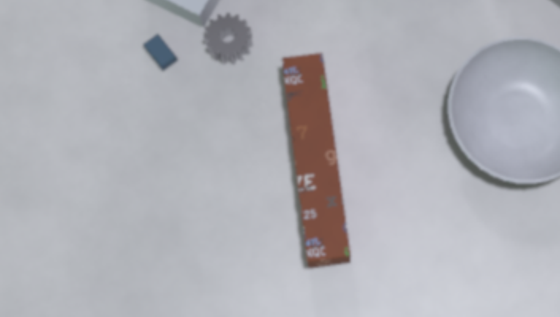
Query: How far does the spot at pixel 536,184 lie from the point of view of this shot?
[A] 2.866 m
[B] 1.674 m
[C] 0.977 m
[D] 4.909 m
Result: C
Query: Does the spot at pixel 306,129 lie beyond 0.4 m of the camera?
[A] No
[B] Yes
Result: B
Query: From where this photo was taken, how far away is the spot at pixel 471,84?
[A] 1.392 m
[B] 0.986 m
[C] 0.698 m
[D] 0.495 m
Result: B
